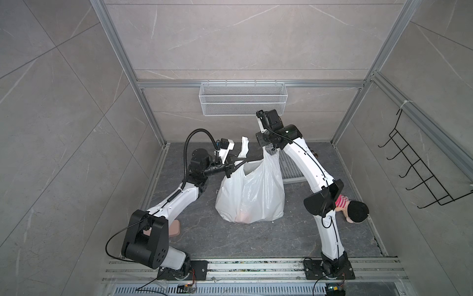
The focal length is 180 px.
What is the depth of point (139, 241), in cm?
45.2
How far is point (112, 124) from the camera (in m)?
0.777
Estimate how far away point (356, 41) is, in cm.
80.3
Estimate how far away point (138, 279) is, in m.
0.735
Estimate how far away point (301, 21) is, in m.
0.742
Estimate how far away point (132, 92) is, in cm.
94.1
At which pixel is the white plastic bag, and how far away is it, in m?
(253, 192), 0.820 m
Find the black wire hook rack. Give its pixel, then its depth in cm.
(442, 197), 59.5 cm
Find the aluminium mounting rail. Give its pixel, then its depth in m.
(117, 271), 0.764 m
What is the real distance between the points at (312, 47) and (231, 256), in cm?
100.6
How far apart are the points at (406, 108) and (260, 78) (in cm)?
63.5
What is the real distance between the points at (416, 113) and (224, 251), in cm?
94.3
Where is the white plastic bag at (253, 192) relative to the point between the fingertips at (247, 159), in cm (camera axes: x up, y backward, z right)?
-14.8, -8.0, 2.9
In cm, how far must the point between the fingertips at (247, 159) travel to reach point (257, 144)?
9.3
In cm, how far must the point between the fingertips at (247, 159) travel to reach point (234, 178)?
9.9
